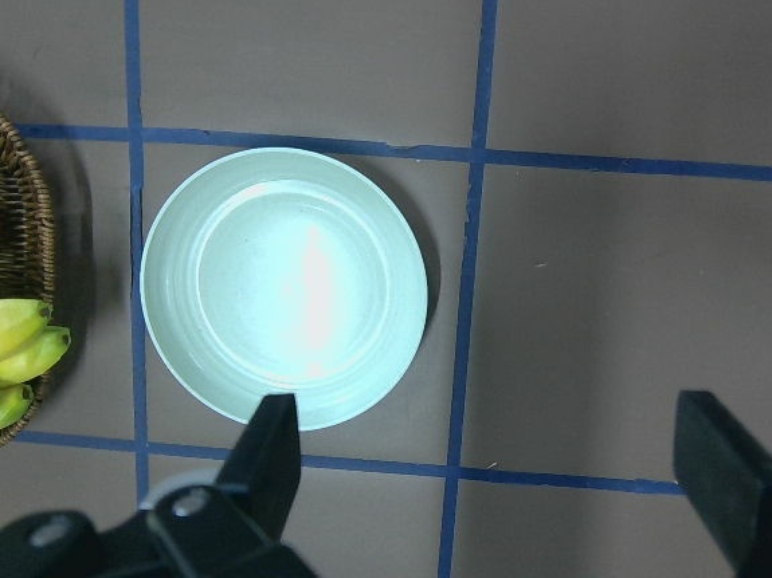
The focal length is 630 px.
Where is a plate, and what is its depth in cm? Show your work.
Pixel: (285, 275)
Opposite edges: (141, 289), (426, 289)
Size in pixels = 426 - 141 = 285 px
Physical size: about 19.4 cm
Depth = focal length * physical size / size in pixels = 630 * 19.4 / 285 = 42.9 cm
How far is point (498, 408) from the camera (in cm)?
46.2
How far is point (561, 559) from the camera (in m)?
0.484
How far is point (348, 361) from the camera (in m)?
0.449
